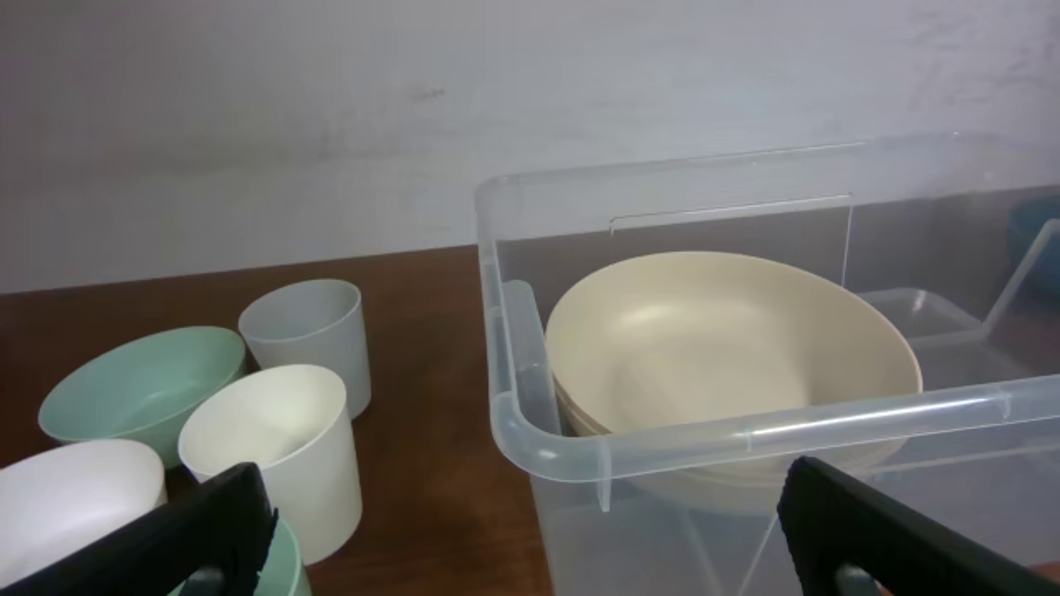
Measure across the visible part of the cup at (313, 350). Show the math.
Actual span ≈ 6.5 cm
Edge pixels: (255, 357), (364, 345)
Apparent span = √((364 − 255)² + (357 − 345)²) = 110 px
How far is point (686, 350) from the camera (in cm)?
37.1
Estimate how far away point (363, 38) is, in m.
0.51
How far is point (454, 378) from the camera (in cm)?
40.8
